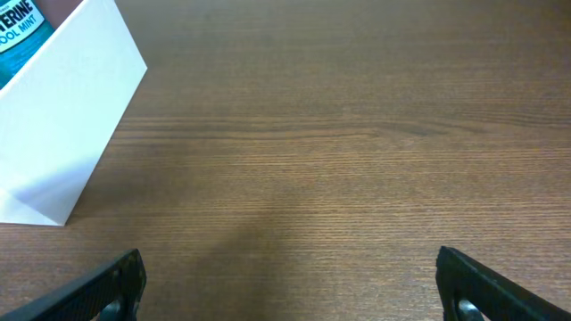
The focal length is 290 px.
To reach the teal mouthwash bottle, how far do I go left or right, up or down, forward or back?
Left: 20.8 centimetres; up: 6.9 centimetres; forward: 18.1 centimetres.
